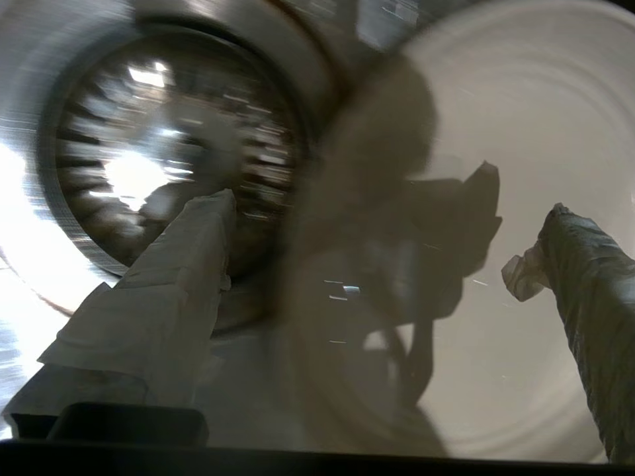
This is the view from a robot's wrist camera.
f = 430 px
Please estimate how far the spot at pixel [398, 151] lies from the strainer at [169, 152].
about 7.7 centimeters

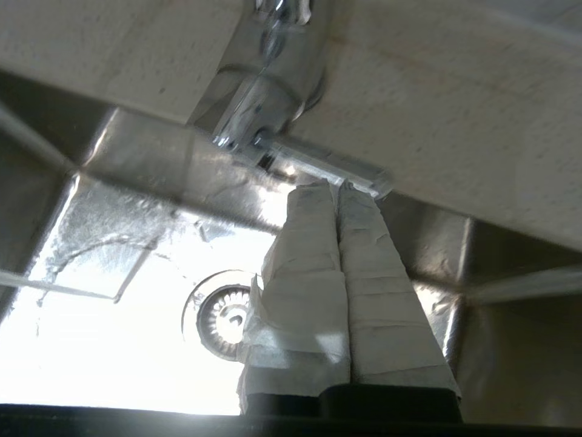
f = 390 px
Please estimate how far the spot at pixel [17, 331] lies from the spot at pixel [345, 47].
about 43.8 centimeters

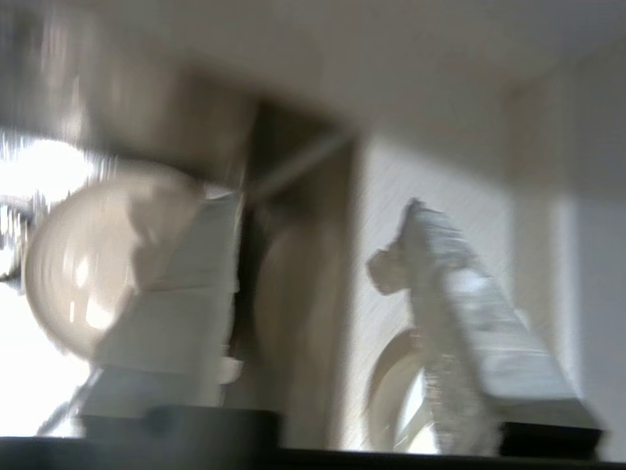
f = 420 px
Please estimate how far the spot at pixel [125, 236] lies from the spot at pixel [382, 202].
about 26.7 centimeters

